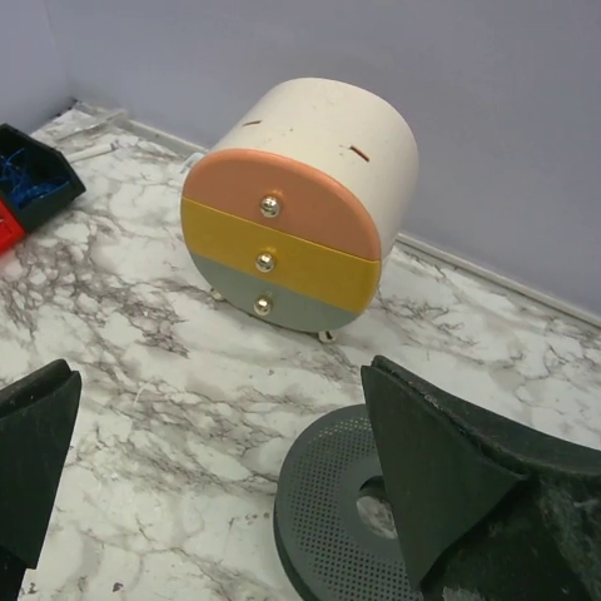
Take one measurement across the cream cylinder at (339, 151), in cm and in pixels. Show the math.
True span ≈ 19.5 cm
Edge pixels: (258, 102), (411, 195)
Span in pixels = √((411 − 258)² + (195 − 102)²) = 179 px
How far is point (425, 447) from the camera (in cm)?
9.9
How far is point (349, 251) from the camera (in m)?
0.473
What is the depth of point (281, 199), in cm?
46.8
